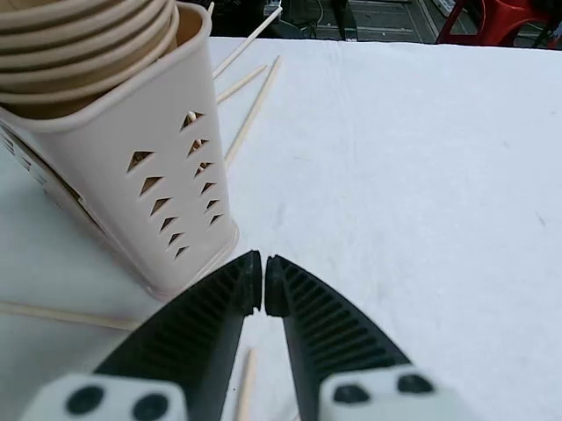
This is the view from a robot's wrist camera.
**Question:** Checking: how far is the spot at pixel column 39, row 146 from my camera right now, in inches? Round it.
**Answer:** The camera is 5 inches from the spot at pixel column 39, row 146.

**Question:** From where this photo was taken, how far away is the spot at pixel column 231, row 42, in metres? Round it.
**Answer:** It's 0.42 metres away.

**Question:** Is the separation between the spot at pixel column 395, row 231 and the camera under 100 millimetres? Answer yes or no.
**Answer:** no

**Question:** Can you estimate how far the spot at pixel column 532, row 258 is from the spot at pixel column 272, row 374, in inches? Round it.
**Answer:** Roughly 8 inches in a straight line.

